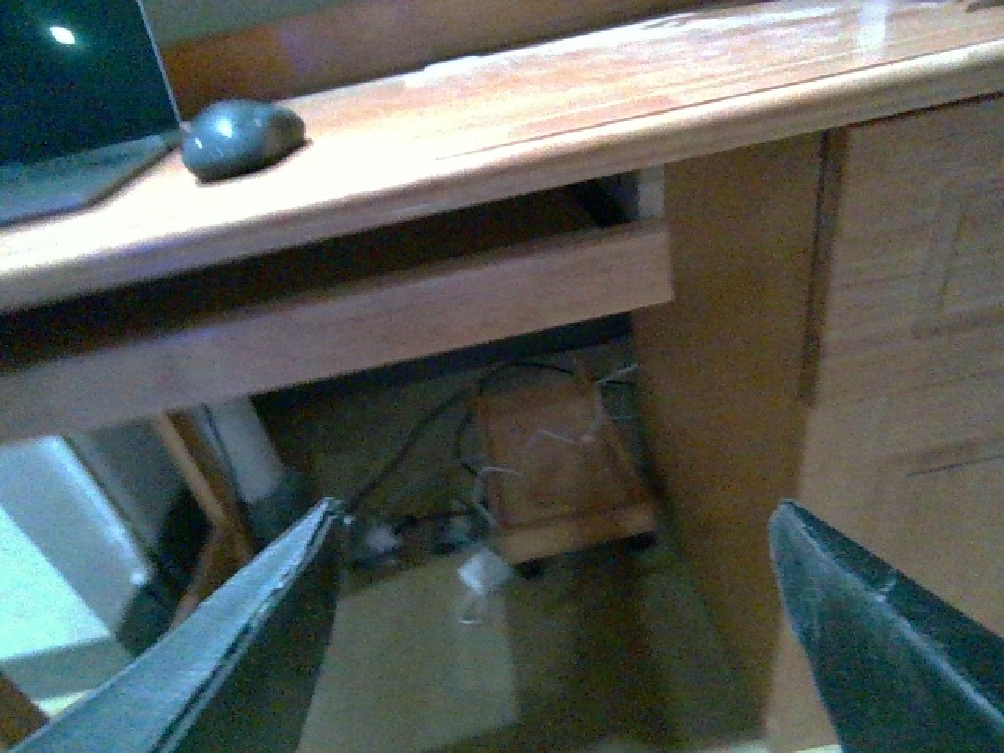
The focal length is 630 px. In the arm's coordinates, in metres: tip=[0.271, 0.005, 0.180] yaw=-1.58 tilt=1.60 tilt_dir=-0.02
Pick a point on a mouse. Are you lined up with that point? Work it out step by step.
Mouse: at (242, 135)
Going straight down, the gripper lands at: (551, 524)
Offset right in the image ≈ -0.157 m
Offset up in the image ≈ 0.319 m
Image right, in the arm's axes = (cos(yaw), sin(yaw)) = (cos(-1.58), sin(-1.58)) = (-0.009, -1.000)
Image up, in the arm's axes = (-sin(yaw), cos(yaw)) = (1.000, -0.009)
Move = offset right * image right + offset up * image up = -0.157 * (-0.009, -1.000) + 0.319 * (1.000, -0.009) = (0.320, 0.154) m
Goal = tip + move = (0.271, 0.005) + (0.320, 0.154) = (0.591, 0.159) m
Length of the move = sqrt(0.320^2 + 0.154^2) = 0.355 m
Lined up (within 0.02 m)? 0.355 >= 0.02, so no
